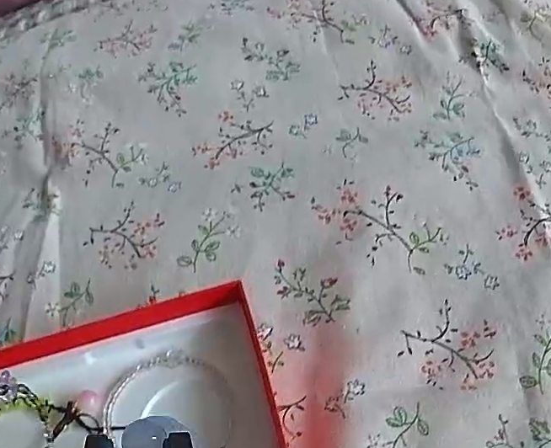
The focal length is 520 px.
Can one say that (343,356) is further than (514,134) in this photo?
No

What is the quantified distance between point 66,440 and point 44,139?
272mm

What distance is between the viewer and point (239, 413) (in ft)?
0.74

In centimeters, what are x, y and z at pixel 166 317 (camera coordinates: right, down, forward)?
(-5.5, 4.7, 25.4)

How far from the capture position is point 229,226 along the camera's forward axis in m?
0.34

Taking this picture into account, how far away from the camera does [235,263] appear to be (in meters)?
0.32

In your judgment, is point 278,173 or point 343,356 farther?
point 278,173

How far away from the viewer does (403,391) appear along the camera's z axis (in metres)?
0.26

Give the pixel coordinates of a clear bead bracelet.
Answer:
(173, 378)

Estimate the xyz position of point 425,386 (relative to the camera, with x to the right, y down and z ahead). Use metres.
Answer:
(0.083, 0.081, 0.257)

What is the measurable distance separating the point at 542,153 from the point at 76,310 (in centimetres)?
34.2

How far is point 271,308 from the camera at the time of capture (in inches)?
11.97

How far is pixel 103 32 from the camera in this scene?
0.46 metres

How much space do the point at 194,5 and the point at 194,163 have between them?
0.590 ft

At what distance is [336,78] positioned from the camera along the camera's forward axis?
398 mm

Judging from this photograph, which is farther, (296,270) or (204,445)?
(296,270)

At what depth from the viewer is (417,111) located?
37.6cm

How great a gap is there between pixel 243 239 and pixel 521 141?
0.22 meters
